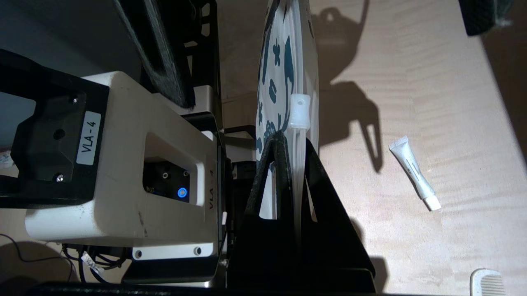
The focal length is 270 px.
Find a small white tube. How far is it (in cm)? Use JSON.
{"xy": [399, 147], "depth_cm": 26.1}
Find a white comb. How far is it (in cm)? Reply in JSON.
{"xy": [486, 278], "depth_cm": 21.9}
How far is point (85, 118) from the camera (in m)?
0.19
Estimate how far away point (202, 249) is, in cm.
38.5
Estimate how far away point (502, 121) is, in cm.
25.4
